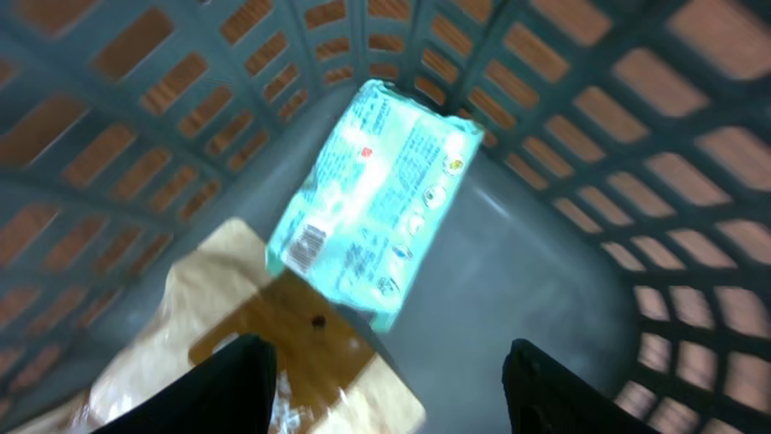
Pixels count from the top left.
Q: How far are the tips of the gripper jaws from the barcode, in inches? Digits only.
A: 4.6
